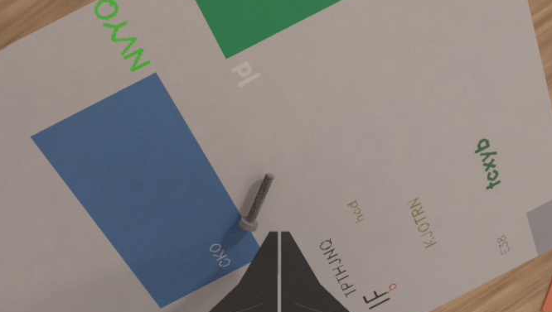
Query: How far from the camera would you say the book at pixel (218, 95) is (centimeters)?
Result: 11.9
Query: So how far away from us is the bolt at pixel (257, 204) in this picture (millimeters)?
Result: 128
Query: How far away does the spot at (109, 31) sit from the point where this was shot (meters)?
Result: 0.110
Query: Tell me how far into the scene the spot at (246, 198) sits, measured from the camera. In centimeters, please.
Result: 13.1
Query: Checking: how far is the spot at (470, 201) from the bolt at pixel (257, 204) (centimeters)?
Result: 7.4
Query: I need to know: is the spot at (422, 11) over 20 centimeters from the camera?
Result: No
